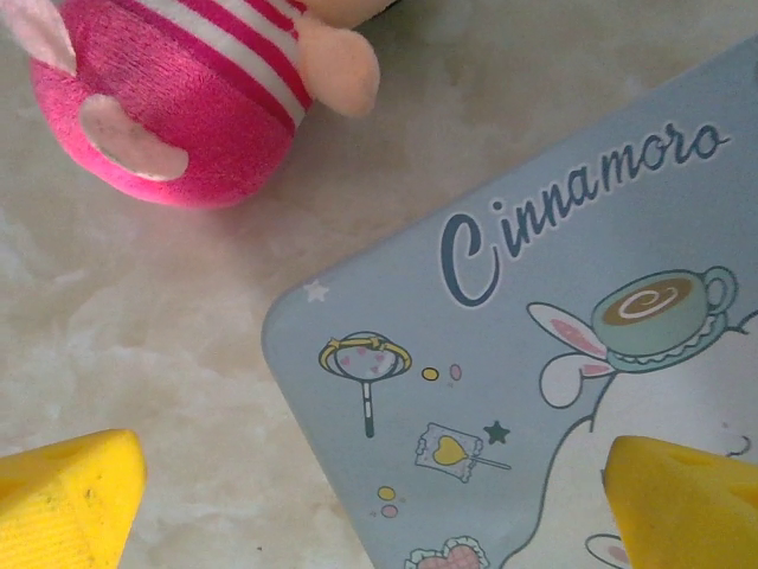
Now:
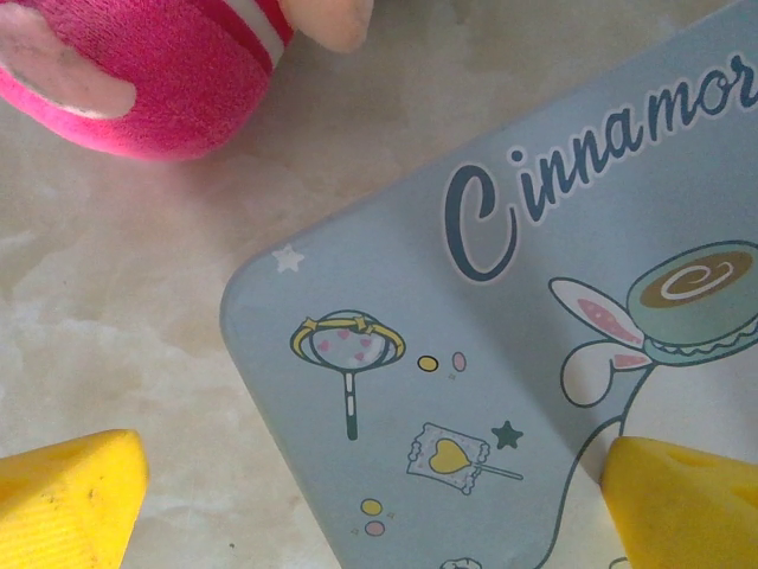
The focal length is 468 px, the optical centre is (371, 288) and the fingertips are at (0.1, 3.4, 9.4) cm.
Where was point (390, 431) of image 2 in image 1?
[400, 430]
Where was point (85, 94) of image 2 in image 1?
[150, 161]
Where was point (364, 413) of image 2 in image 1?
[379, 415]
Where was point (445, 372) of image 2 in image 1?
[445, 381]
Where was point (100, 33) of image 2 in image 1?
[162, 113]
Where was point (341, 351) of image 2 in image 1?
[360, 365]
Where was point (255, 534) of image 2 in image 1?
[280, 538]
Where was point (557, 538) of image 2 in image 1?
[541, 519]
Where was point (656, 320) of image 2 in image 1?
[616, 335]
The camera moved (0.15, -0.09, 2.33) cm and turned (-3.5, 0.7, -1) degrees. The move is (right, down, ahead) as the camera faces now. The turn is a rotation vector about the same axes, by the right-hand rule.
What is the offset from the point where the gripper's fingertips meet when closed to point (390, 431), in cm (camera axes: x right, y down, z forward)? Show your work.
In image 1: (400, 430)
Lens distortion: small
Without the rotation = (400, 430) rotated by (3.5, -0.7, 1) degrees = (392, 400)
Shift in y = 400 - 431 = -31 px
Pixels from centre = 400 - 288 = 112 px
Depth = (focal length * move down - pixels from centre * move ahead) / shift = (468 * (-0.09) - 112 * 2.33) / (-31) = (-42.12 - 260.96) / (-31) = -303.08 / (-31) = 9.8 cm
Right of the camera = (x - centre x) * depth / focal length = (390 - 371) * 9.8 / 468 = 0.4 cm
Down from the camera = (y - centre y) * depth / focal length = (431 - 288) * 9.8 / 468 = 3.0 cm
Offset = (right, down, depth) - fingertips = (0.4, 3.0, 9.8) - (0.1, 3.4, 9.4) = (0.3, -0.4, 0.4) cm
Between the fingers? maybe
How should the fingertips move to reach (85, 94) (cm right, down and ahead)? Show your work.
In image 1: (150, 161)
Lens distortion: small
Without the rotation = (150, 161) rotated by (3.5, -0.7, 1) degrees = (141, 125)
Shift in x = 141 - 85 = 56 px
Pixels from centre = 141 - 371 = -230 px
Depth = (focal length * move right - pixels from centre * move ahead) / shift = (468 * 0.15 - (-230) * 2.33) / 56 = (70.2 - (-535.9)) / 56 = 606.1 / 56 = 10.8 cm
Right of the camera = (x - centre x) * depth / focal length = (85 - 371) * 10.8 / 468 = -6.6 cm
Down from the camera = (y - centre y) * depth / focal length = (94 - 288) * 10.8 / 468 = -4.5 cm
Offset = (right, down, depth) - fingertips = (-6.6, -4.5, 10.8) - (0.1, 3.4, 9.4) = (-6.7, -7.9, 1.4) cm
Between the fingers? no
